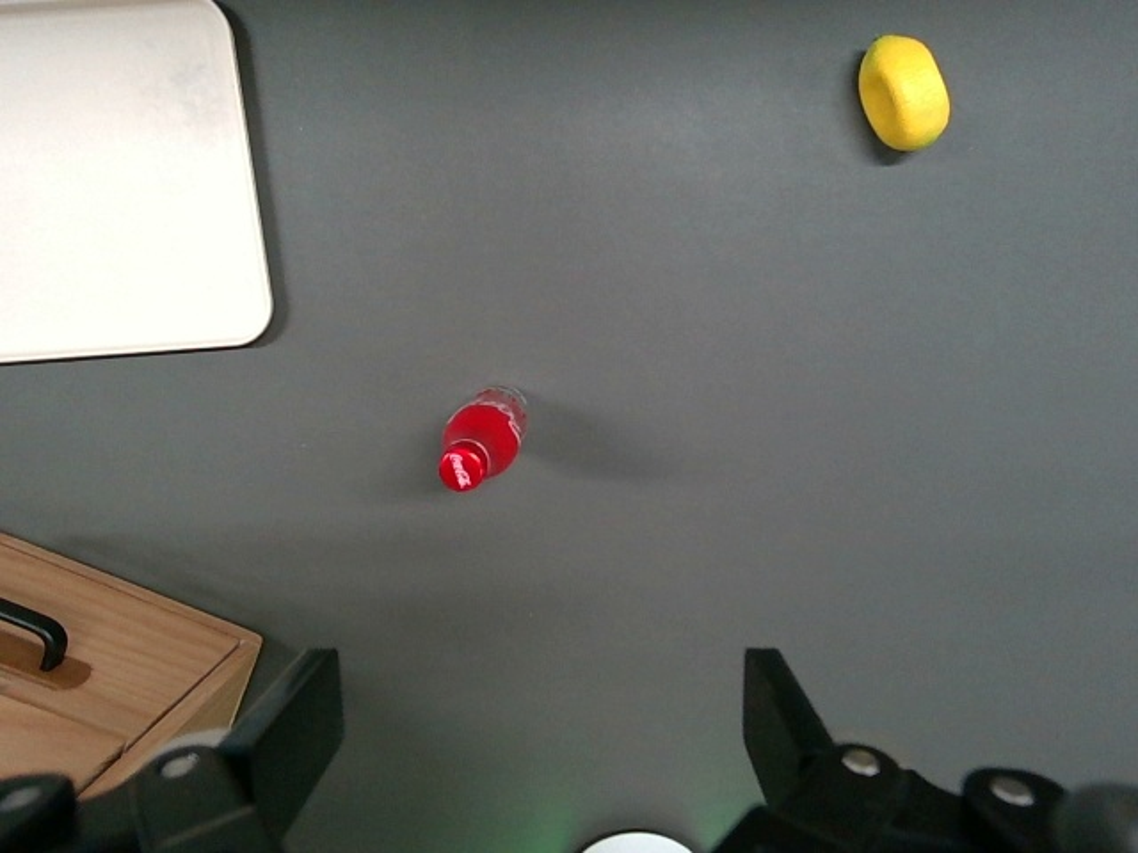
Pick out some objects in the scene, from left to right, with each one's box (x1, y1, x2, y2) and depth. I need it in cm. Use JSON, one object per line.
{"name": "white tray", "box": [0, 0, 272, 363], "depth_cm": 55.4}
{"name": "wooden box", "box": [0, 535, 261, 796], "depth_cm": 52.4}
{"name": "red bottle", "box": [439, 386, 526, 492], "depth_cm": 43.0}
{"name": "yellow lemon", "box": [859, 36, 950, 151], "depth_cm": 49.2}

